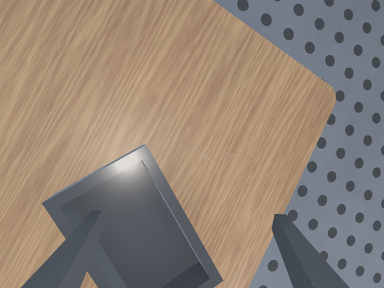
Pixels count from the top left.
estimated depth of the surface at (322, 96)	23.6 centimetres.
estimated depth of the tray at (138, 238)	18.8 centimetres.
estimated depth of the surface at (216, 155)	20.8 centimetres.
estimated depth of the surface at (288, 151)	22.7 centimetres.
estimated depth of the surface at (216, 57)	20.8 centimetres.
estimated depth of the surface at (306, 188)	23.3 centimetres.
